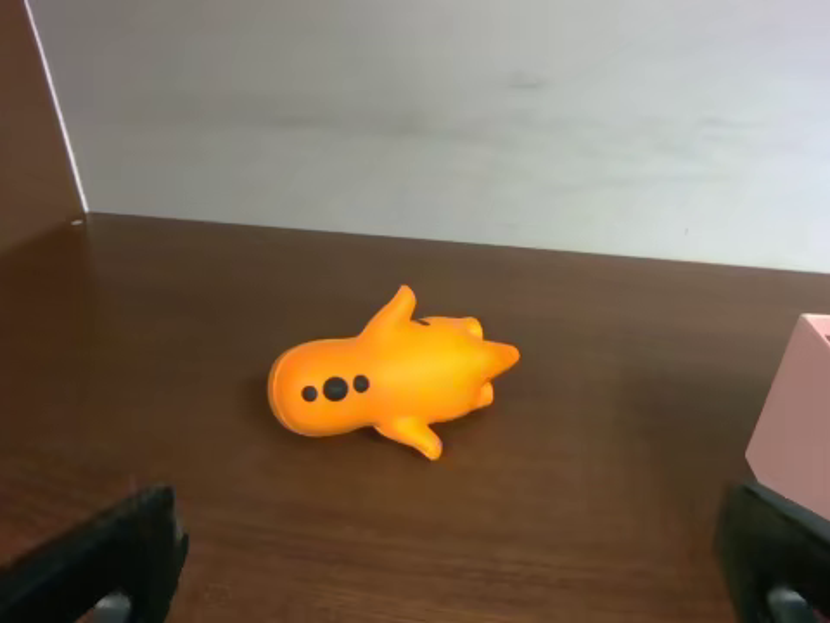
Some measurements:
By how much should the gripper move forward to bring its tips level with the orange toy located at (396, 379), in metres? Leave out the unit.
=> 0.202
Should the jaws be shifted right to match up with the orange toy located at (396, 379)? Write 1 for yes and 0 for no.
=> 0
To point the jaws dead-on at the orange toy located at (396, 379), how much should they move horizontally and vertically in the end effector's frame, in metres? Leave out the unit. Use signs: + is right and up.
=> (-0.033, -0.104)
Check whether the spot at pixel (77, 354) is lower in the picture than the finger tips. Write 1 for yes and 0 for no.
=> 0
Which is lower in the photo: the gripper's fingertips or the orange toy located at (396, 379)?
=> the gripper's fingertips
